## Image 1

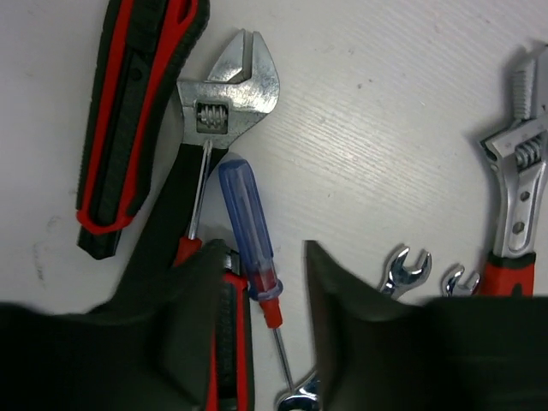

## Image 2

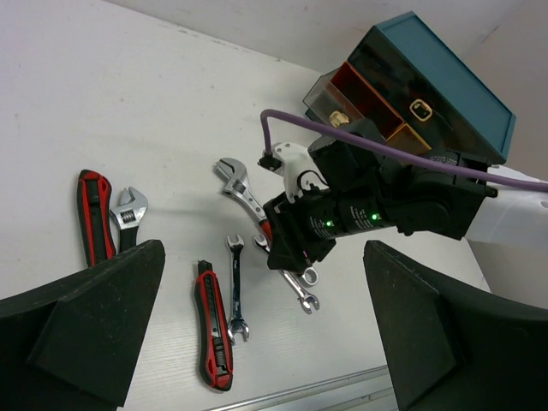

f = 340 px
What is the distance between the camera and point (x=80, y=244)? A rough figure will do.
396 mm.
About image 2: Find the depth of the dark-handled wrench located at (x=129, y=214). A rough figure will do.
431 mm.
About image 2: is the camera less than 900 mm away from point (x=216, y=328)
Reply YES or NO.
YES.
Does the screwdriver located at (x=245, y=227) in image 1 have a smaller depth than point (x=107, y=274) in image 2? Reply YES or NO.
NO.
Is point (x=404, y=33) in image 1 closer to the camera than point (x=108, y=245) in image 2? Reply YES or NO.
YES.
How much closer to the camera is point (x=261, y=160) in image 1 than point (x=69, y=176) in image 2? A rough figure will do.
247 mm.
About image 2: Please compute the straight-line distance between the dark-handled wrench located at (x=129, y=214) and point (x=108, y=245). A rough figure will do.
52 mm.
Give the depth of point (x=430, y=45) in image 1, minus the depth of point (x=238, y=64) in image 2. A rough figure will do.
-538 mm.
